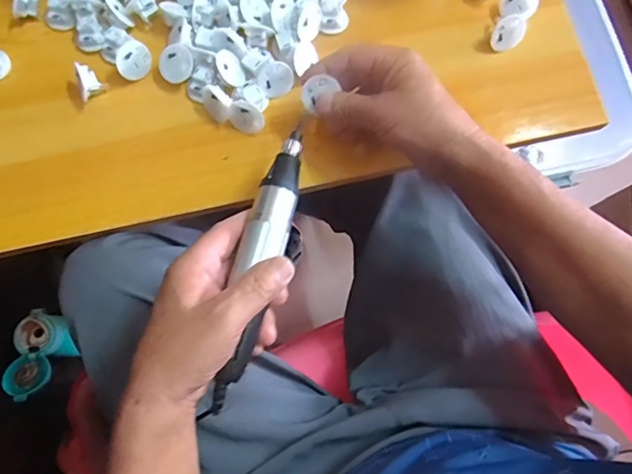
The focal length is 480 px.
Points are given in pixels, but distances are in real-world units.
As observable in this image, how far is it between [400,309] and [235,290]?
23.8 centimetres

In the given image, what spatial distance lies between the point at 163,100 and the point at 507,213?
12.26 inches

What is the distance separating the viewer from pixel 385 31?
1.687 ft

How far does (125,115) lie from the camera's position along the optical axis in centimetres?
43.8

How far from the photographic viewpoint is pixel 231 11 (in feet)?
1.435

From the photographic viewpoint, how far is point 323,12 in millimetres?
453

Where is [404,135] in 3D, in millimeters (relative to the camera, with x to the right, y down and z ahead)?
(66, -76, 365)

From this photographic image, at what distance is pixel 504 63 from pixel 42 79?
1.396ft

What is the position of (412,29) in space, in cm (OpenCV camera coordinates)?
(9.8, -21.1, 50.3)

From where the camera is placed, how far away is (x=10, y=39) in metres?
0.446

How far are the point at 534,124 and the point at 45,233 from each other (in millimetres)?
456

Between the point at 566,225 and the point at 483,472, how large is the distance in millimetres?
191

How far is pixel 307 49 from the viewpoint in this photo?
44.6cm

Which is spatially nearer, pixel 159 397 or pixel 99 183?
pixel 159 397

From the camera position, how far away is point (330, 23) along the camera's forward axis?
45.9 cm

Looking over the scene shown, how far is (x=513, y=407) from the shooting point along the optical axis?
1.438 feet

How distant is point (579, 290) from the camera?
1.163ft

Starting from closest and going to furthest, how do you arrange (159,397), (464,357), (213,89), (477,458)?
(159,397) < (477,458) < (213,89) < (464,357)

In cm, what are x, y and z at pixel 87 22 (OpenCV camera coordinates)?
(-20.5, -19.2, 43.6)

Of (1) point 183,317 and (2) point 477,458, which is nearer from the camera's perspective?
(1) point 183,317

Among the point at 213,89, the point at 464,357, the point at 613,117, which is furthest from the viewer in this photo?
the point at 613,117

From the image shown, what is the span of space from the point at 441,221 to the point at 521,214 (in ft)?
0.470

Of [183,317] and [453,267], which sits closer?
[183,317]
